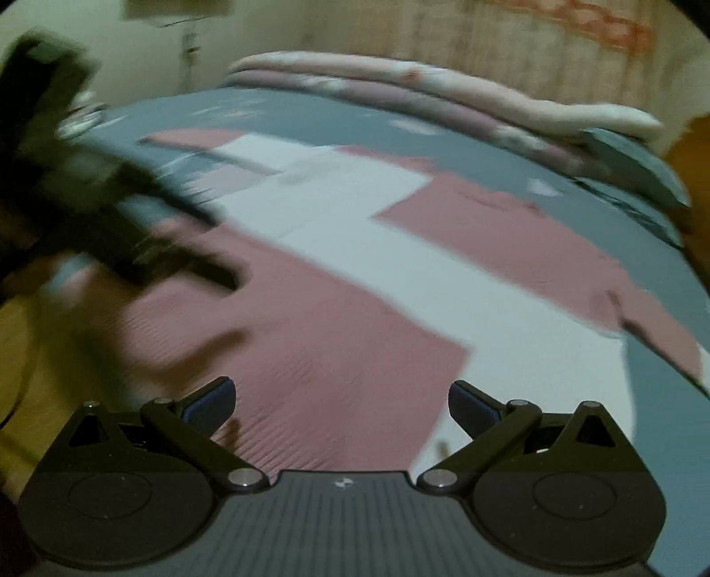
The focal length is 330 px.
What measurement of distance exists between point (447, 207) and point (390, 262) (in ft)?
0.54

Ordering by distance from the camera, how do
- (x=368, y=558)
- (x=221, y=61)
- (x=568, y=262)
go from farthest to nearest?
(x=221, y=61) → (x=568, y=262) → (x=368, y=558)

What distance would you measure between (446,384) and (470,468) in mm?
137

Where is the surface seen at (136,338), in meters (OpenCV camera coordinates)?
(-0.138, 0.021, 0.187)

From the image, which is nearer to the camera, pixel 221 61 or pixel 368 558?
pixel 368 558

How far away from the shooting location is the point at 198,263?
0.16 meters

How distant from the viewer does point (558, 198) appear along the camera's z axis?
562 millimetres

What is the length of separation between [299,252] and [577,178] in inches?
37.27

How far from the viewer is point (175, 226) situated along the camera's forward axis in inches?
11.26

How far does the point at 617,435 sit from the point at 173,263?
7.30 inches

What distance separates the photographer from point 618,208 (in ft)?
2.24

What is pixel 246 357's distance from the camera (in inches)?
7.49

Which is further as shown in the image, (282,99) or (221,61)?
(221,61)

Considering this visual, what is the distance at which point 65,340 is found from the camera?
0.17m

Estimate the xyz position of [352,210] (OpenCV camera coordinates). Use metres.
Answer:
(0.007, -0.102, 0.341)

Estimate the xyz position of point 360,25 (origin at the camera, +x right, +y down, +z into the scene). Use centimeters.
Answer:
(12.2, -232.0, 199.2)

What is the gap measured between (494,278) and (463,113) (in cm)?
89.2

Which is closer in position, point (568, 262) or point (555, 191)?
point (568, 262)

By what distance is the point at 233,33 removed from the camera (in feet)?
4.99

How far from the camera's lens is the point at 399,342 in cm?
21.3

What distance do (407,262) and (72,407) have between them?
0.904ft

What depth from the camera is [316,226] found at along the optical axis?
0.31 m

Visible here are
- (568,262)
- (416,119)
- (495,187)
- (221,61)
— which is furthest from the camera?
(221,61)
